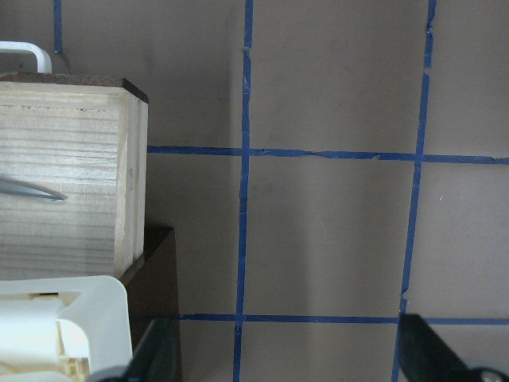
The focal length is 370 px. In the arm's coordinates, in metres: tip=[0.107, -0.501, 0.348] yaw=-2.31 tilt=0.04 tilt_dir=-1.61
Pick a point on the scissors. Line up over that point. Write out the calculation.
Scissors: pixel (11, 187)
Spot straight below the gripper: (258, 210)
Error right in the picture ≈ -0.259 m
Error up in the picture ≈ 0.047 m
Picture right, in the arm's axes = (cos(yaw), sin(yaw)) = (cos(-2.31), sin(-2.31)) = (-0.674, -0.739)
Picture up, in the arm's axes = (-sin(yaw), cos(yaw)) = (0.739, -0.674)
Move = error right × picture right + error up × picture up = -0.259 × (-0.674, -0.739) + 0.047 × (0.739, -0.674) = (0.209, 0.160) m
New position = tip + move = (0.107, -0.501) + (0.209, 0.160) = (0.316, -0.341) m
Length of the move = √(0.209² + 0.160²) = 0.263 m
Already lined up (within 0.02 m)? 0.263 ≥ 0.02, so no
